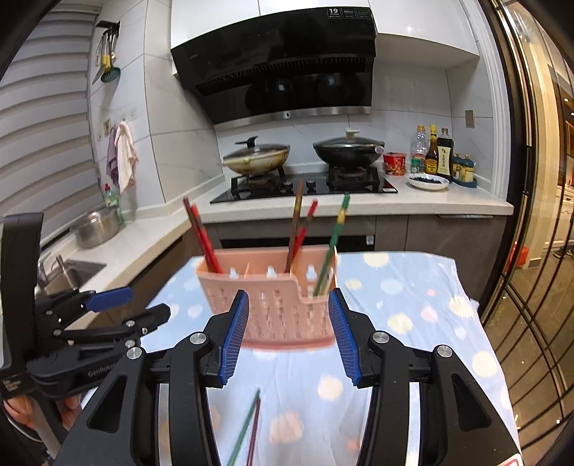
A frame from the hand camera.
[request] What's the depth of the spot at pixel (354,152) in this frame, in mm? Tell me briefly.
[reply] The spot at pixel (354,152) sits 797 mm from the camera.
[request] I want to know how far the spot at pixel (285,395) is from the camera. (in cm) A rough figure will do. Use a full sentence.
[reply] The range from the camera to the spot at pixel (285,395) is 25 cm.
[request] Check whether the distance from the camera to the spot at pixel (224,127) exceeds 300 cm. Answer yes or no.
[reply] No
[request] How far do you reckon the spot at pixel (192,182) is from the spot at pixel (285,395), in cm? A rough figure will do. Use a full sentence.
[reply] The 3D distance between the spot at pixel (192,182) and the spot at pixel (285,395) comes to 104 cm.
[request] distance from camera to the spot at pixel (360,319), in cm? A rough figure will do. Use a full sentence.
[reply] From the lens, the spot at pixel (360,319) is about 9 cm away.
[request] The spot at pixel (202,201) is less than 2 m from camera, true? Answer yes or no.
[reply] Yes
